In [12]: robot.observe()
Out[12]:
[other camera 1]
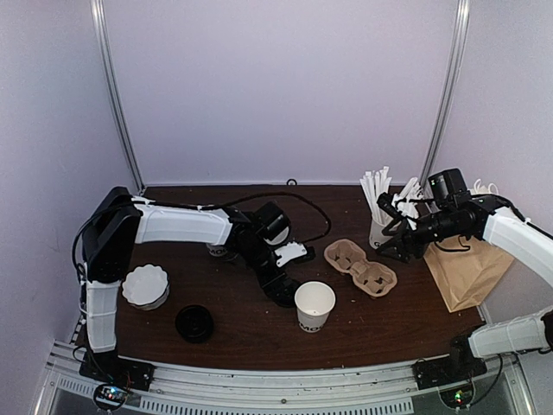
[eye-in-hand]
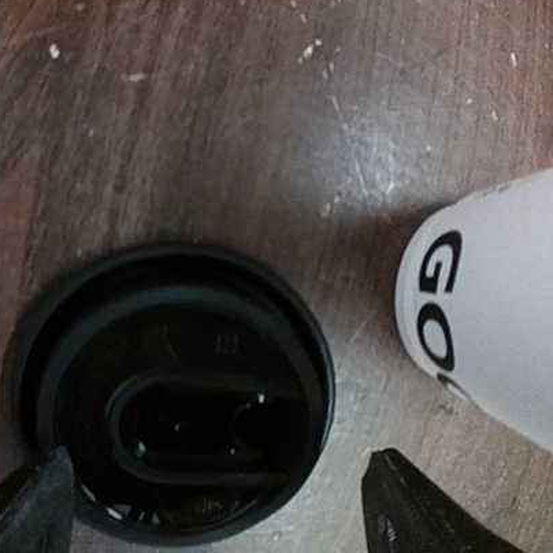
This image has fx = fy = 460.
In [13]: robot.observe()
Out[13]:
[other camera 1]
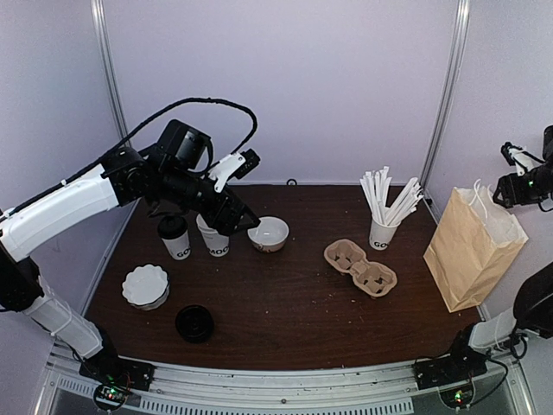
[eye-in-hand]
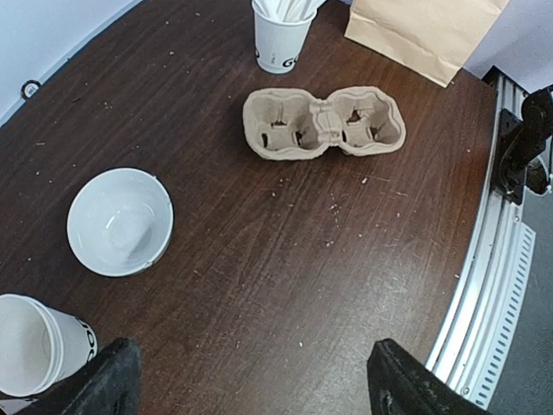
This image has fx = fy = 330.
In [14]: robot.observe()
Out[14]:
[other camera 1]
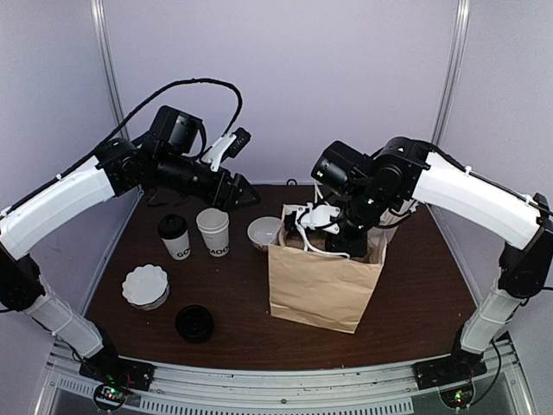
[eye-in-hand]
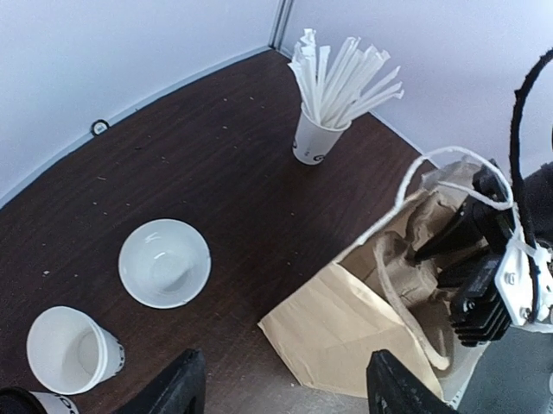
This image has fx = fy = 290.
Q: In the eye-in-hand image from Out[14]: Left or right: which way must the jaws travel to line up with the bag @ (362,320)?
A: right
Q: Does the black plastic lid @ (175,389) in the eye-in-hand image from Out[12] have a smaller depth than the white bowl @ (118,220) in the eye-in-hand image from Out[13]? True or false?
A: true
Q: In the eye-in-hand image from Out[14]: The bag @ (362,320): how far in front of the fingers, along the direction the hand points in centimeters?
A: 6.7 cm
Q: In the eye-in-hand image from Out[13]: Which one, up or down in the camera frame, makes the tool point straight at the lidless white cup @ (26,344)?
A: down
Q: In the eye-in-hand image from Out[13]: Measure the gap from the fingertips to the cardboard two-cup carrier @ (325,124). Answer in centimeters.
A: 35.2 cm
